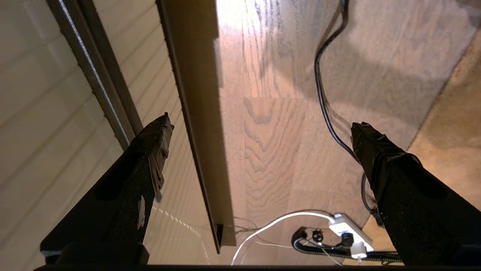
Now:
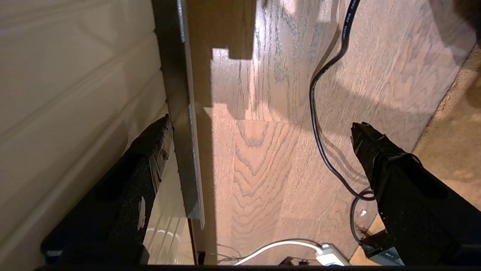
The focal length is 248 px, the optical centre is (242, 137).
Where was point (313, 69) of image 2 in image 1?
[317, 42]
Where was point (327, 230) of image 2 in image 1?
[338, 201]
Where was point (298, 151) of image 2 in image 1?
[307, 125]
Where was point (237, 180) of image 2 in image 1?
[248, 156]
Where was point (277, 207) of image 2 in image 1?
[289, 180]
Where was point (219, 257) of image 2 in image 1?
[236, 229]
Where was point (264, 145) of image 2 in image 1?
[272, 121]
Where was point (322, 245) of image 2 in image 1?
[335, 215]
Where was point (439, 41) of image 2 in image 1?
[453, 2]
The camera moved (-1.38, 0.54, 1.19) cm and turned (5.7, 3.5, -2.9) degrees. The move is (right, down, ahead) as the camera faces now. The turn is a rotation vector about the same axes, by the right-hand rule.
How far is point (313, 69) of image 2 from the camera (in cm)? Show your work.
In image 1: (317, 42)
Lens distortion: small
With the camera's turn undone = (317, 42) rotated by (-5.7, -3.5, 2.9) degrees = (303, 74)
Shift in x = 303 - 313 = -10 px
Pixels from centre = 303 - 242 = 61 px
Depth = (focal length × move right - pixels from centre × move ahead) / shift = (248 × (-1.38) - 61 × 1.19) / (-10) = (-342.24 - 72.59) / (-10) = -414.83 / (-10) = 41.5 cm
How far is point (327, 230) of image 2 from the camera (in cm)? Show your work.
In image 1: (338, 201)
Lens distortion: small
With the camera's turn undone = (338, 201) rotated by (-5.7, -3.5, 2.9) degrees = (320, 231)
Shift in x = 320 - 327 = -7 px, too small to triangulate
Depth ≈ 67.2 cm
